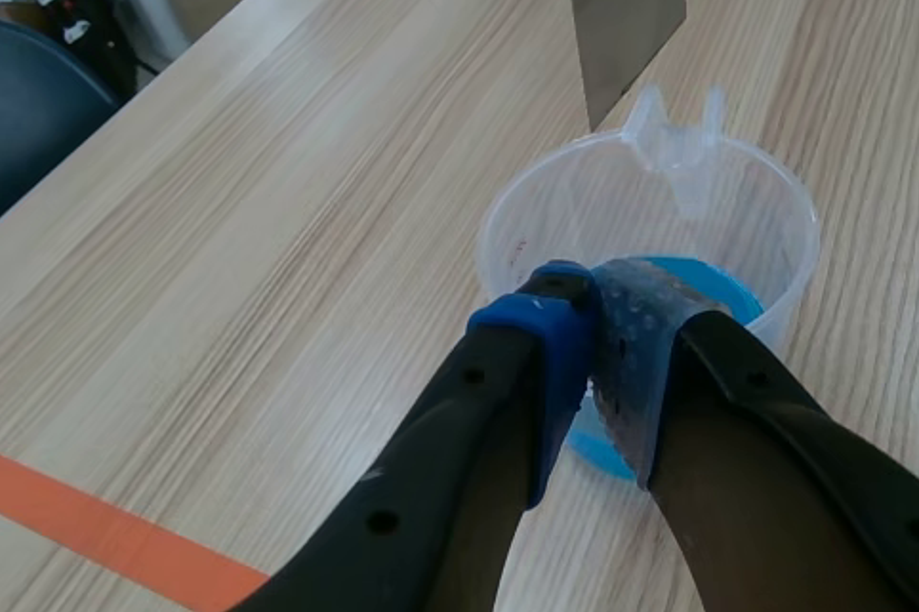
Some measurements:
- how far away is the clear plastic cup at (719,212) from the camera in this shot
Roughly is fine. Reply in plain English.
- The depth is 24cm.
